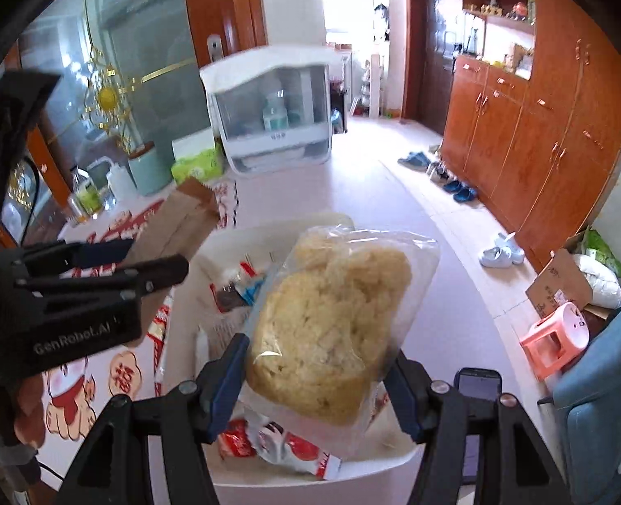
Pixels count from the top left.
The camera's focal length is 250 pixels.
(1) Give the depth of the spot at x=462, y=140 relative to the camera.
Solution: roughly 62.0 inches
(2) Give the depth of the spot at x=264, y=131 relative to the camera.
Solution: roughly 19.7 inches
(3) Give the depth of the spot at x=342, y=357 relative to the camera.
Solution: roughly 3.5 inches
(4) Give the depth of the spot at x=279, y=74 relative to the camera.
Solution: roughly 16.6 inches
